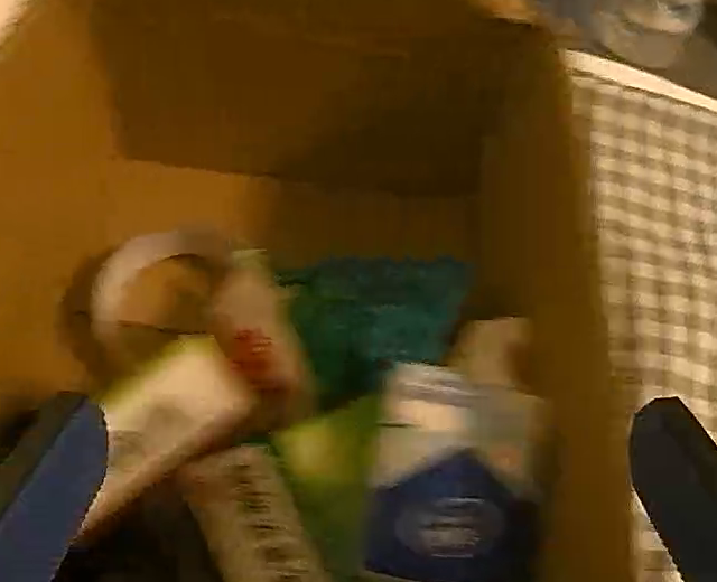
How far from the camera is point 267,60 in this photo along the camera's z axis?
28.6 cm

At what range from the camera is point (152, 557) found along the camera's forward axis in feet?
0.782

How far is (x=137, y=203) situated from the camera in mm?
337

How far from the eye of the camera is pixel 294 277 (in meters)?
0.289

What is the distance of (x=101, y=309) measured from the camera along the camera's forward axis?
28.7 centimetres

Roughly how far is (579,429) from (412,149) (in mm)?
177

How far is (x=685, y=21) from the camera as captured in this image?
129.3 cm

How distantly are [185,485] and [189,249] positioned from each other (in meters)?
0.146

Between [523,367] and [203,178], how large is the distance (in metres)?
0.195

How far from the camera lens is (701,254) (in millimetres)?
361

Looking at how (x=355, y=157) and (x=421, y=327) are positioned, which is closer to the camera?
(x=421, y=327)

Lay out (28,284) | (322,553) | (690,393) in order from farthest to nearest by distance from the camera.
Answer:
1. (690,393)
2. (28,284)
3. (322,553)

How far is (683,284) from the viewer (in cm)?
34.8

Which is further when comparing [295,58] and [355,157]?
[355,157]

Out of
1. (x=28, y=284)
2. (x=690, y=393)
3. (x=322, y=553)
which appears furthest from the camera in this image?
(x=690, y=393)

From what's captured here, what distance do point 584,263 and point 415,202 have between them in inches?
6.27

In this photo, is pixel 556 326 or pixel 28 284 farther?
pixel 28 284

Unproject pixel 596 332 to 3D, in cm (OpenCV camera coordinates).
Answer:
(6.8, 1.3, 18.9)

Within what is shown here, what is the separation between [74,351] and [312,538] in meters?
0.153

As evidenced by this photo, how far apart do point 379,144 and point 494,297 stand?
0.092 meters

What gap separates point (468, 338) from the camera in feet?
0.828

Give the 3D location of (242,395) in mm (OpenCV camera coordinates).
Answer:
(-30, 28, 180)

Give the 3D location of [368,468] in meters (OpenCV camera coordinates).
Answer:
(0.003, 0.057, 0.216)
